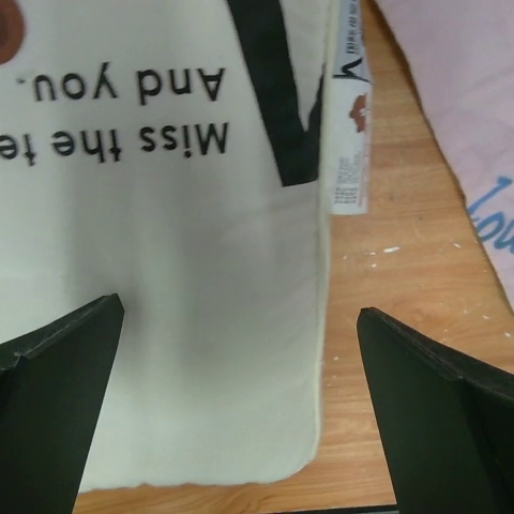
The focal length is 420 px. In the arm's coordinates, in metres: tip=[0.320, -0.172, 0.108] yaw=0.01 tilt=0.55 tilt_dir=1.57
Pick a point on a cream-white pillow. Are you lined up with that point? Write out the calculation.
Cream-white pillow: pixel (159, 268)
Spot straight below the gripper: (238, 299)
Error right in the image: about -0.029 m
Error up in the image: about 0.014 m
Image right, in the arm's axes = (cos(yaw), sin(yaw)) = (cos(0.01), sin(0.01)) = (1.000, 0.010)
Image up, in the arm's axes = (-sin(yaw), cos(yaw)) = (-0.010, 1.000)
Move = error right * image right + error up * image up = -0.029 * (1.000, 0.010) + 0.014 * (-0.010, 1.000) = (-0.029, 0.014) m
New position = tip + move = (0.320, -0.172) + (-0.029, 0.014) = (0.291, -0.158) m
Length of the move = sqrt((-0.029)^2 + 0.014^2) = 0.032 m
Lined up (within 0.02 m)? 0.032 >= 0.02, so no
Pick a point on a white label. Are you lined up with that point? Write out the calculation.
White label: pixel (349, 118)
Spot straight below the gripper: (238, 299)
Error right in the image: about 0.040 m
Error up in the image: about 0.068 m
Image right, in the arm's axes = (cos(yaw), sin(yaw)) = (cos(0.01), sin(0.01)) = (1.000, 0.010)
Image up, in the arm's axes = (-sin(yaw), cos(yaw)) = (-0.010, 1.000)
Move = error right * image right + error up * image up = 0.040 * (1.000, 0.010) + 0.068 * (-0.010, 1.000) = (0.039, 0.068) m
New position = tip + move = (0.320, -0.172) + (0.039, 0.068) = (0.359, -0.104) m
Length of the move = sqrt(0.039^2 + 0.068^2) = 0.078 m
Lined up (within 0.02 m)? 0.078 >= 0.02, so no
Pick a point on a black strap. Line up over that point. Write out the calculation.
Black strap: pixel (276, 96)
Spot straight below the gripper: (238, 299)
Error right in the image: about 0.012 m
Error up in the image: about 0.073 m
Image right, in the arm's axes = (cos(yaw), sin(yaw)) = (cos(0.01), sin(0.01)) = (1.000, 0.010)
Image up, in the arm's axes = (-sin(yaw), cos(yaw)) = (-0.010, 1.000)
Move = error right * image right + error up * image up = 0.012 * (1.000, 0.010) + 0.073 * (-0.010, 1.000) = (0.011, 0.073) m
New position = tip + move = (0.320, -0.172) + (0.011, 0.073) = (0.331, -0.099) m
Length of the move = sqrt(0.011^2 + 0.073^2) = 0.074 m
Lined up to begin with (within 0.02 m)? 0.074 >= 0.02, so no
